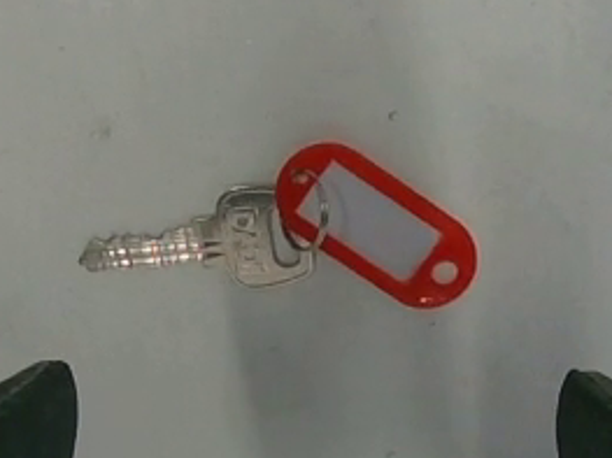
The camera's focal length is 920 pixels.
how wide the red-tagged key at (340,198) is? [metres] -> 0.022 metres
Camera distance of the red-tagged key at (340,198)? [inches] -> 7.9 inches
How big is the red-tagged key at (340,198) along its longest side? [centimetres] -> 4.9 centimetres
